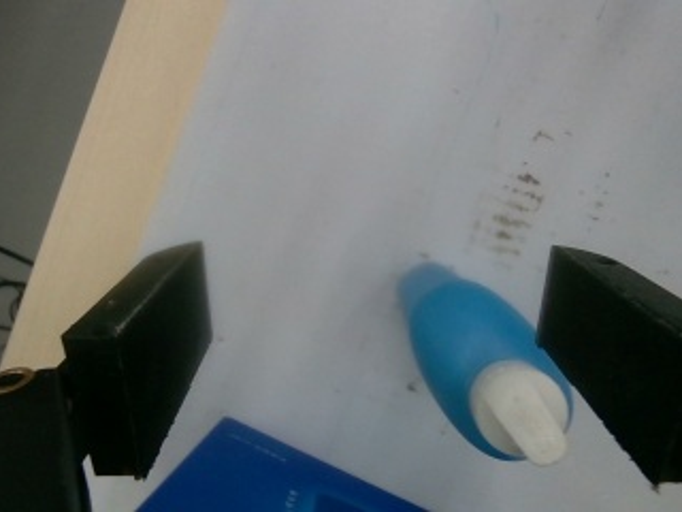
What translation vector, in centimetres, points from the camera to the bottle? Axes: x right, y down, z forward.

(6.3, 4.7, 17.4)

